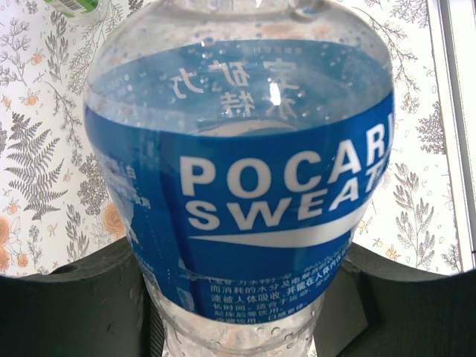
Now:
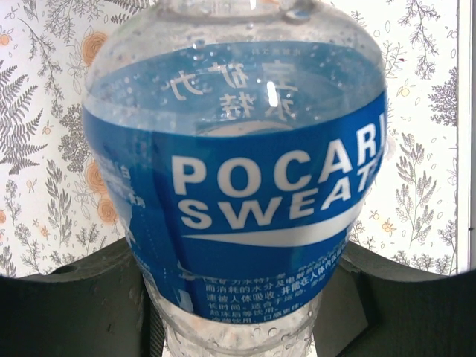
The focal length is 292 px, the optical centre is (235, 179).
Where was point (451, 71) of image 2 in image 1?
[434, 105]
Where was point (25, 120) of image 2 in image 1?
[48, 170]
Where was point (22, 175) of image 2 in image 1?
[44, 220]
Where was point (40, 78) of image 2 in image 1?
[62, 131]
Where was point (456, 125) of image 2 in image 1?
[445, 153]
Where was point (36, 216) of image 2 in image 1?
[56, 259]
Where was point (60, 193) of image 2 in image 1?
[79, 235]
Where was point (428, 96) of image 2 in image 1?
[416, 128]
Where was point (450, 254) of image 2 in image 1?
hidden
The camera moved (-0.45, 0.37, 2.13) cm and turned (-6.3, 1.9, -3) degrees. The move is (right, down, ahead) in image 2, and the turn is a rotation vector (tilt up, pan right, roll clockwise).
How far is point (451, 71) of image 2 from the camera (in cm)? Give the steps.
Match in image 1: (434, 105)
Lens distortion: small
With the camera's turn undone = (434, 105) rotated by (6.3, -1.9, 3) degrees = (431, 82)
Parallax in x = 431 − 451 = -20 px
Pixels from centre = 431 − 235 = 196 px
Depth = (focal length × move right − pixels from centre × move ahead) ÷ parallax = (292 × (-0.45) − 196 × 2.13) ÷ (-20) = (-131.4 − 417.48) ÷ (-20) = -548.88 ÷ (-20) = 27.4 cm
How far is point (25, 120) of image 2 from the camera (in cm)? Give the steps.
Match in image 1: (48, 170)
Lens distortion: small
With the camera's turn undone = (48, 170) rotated by (6.3, -1.9, 3) degrees = (33, 127)
Parallax in x = 33 − 25 = 8 px, too small to triangulate
Depth ≈ 36.2 cm
